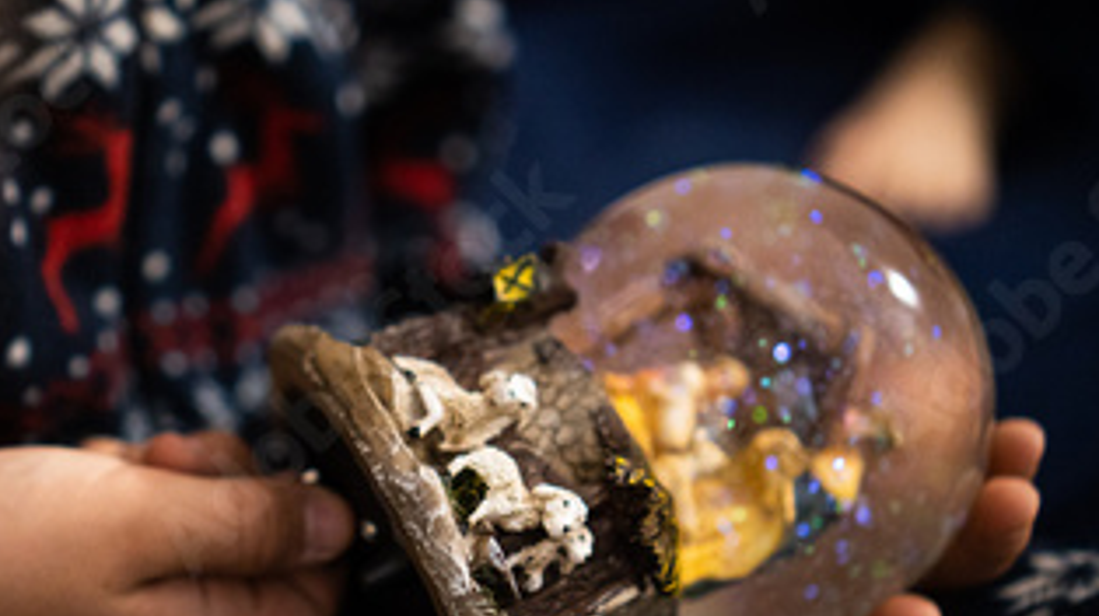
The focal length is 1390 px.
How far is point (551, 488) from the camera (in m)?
0.242
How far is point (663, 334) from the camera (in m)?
0.285
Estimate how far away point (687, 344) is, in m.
0.282
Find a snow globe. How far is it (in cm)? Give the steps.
Pixel: (645, 453)
Opposite edges: (358, 593), (960, 299)
Apparent size = sqrt((960 - 358)^2 + (593 - 299)^2) = 670 px
True size ≈ 13.0 cm
Depth = focal length * true size / apparent size = 1390 * 13.0 / 670 = 27.0 cm
